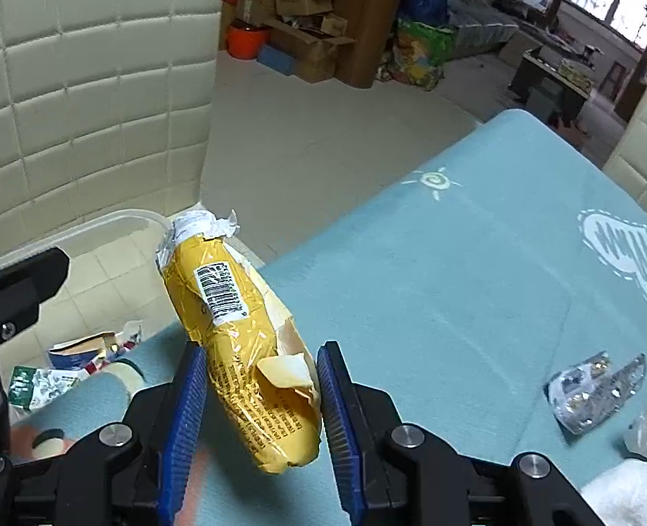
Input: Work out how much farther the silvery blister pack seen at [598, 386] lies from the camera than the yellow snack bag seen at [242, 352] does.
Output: Roughly 0.067 metres.
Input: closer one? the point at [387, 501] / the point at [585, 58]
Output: The point at [387, 501].
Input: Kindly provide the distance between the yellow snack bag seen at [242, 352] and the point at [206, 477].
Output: Roughly 0.060 metres.
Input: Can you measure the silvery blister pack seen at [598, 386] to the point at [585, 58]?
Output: Roughly 4.426 metres.
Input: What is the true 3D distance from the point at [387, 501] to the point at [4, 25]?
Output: Roughly 0.446 metres.
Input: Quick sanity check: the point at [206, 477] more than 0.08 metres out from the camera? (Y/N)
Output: Y.
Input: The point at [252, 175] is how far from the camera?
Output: Roughly 1.462 metres.
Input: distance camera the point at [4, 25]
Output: Roughly 0.266 metres.
